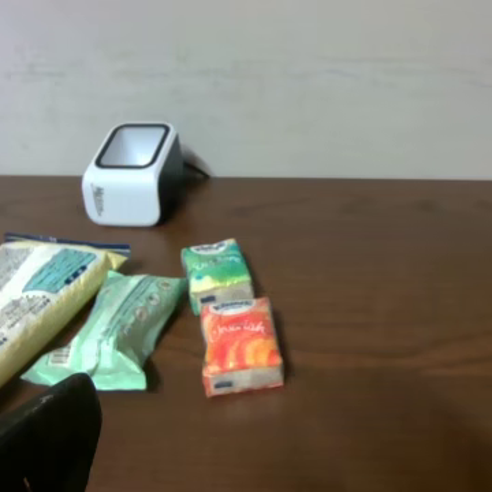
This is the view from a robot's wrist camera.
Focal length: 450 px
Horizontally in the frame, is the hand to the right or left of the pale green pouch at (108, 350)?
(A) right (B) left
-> (A) right
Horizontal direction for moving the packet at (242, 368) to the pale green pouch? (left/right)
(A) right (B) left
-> (B) left
